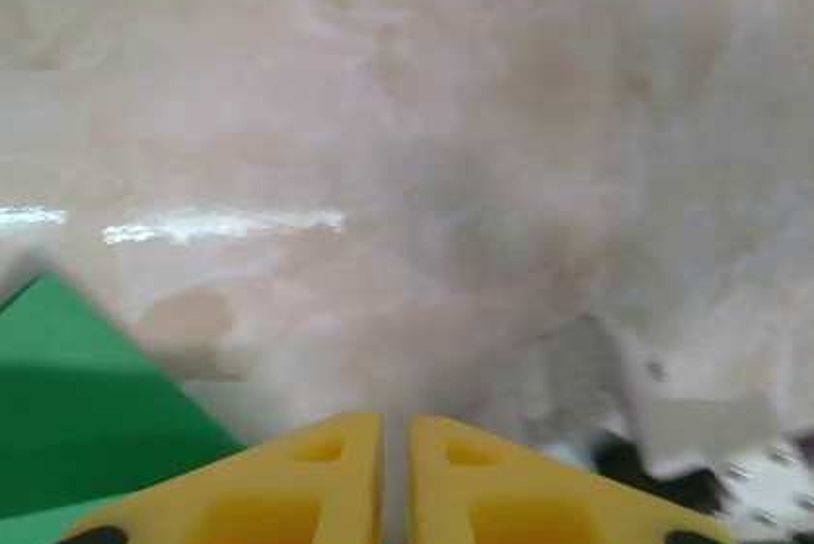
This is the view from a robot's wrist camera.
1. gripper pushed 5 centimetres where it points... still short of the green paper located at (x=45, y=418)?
yes
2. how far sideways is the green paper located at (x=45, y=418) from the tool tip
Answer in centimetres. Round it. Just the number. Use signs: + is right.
-8
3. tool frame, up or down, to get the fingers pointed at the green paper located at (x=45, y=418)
down
